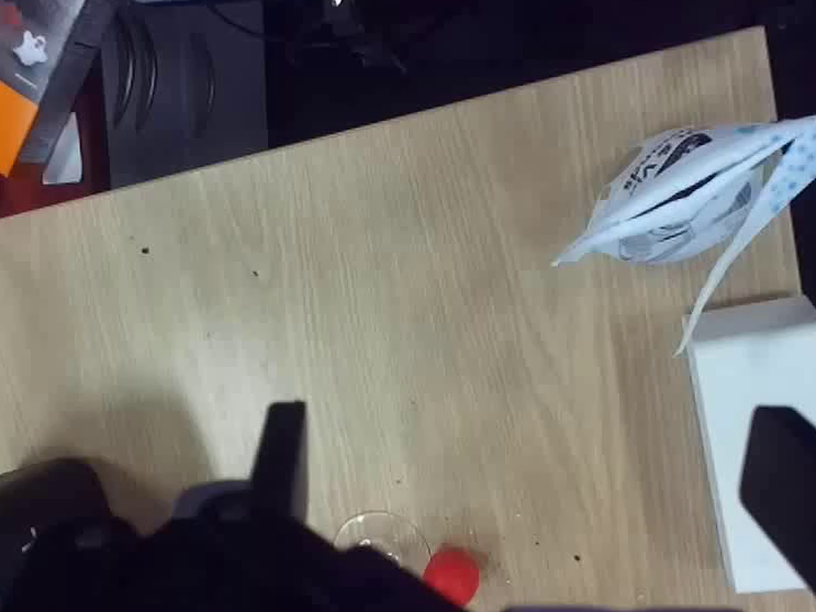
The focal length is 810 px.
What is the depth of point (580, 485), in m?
0.589
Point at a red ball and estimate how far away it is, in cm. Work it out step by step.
Pixel: (453, 571)
Edge pixels: (432, 556), (476, 591)
Size in the image = sqrt((476 - 432)^2 + (591 - 556)^2) = 56 px
Actual size ≈ 4.1 cm
Distance = focal length * actual size / size in the image = 810 * 4.1 / 56 = 59.3 cm
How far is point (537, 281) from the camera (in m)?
0.567
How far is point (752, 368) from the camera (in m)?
0.489
